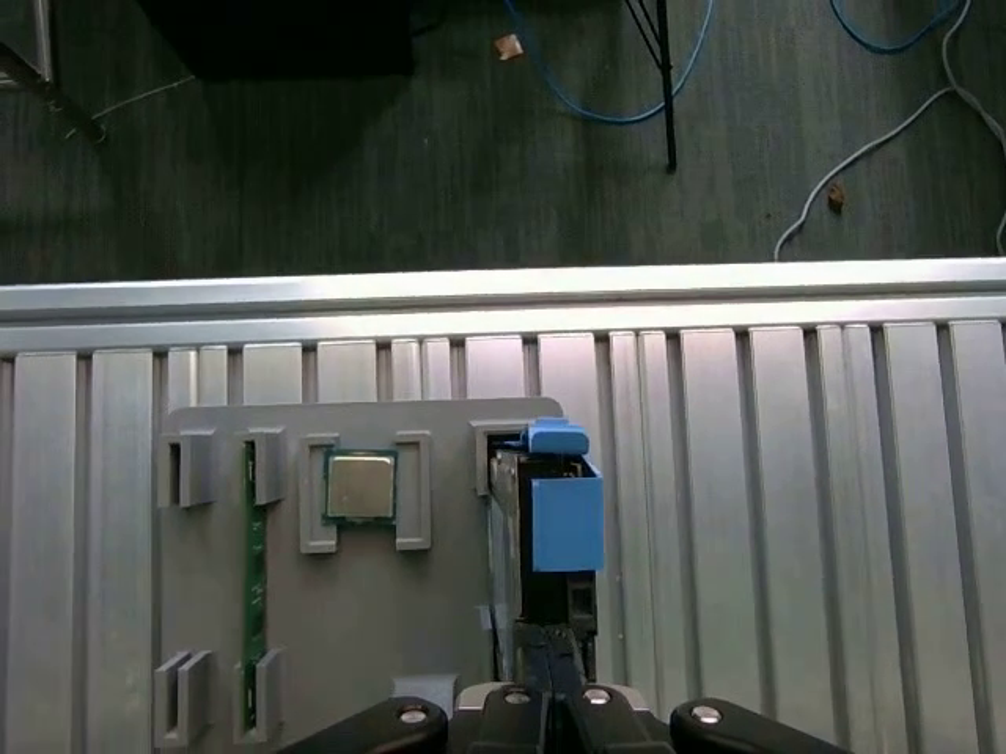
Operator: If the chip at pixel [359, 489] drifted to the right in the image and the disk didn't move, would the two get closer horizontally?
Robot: yes
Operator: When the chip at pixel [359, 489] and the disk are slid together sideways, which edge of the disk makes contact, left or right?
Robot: left
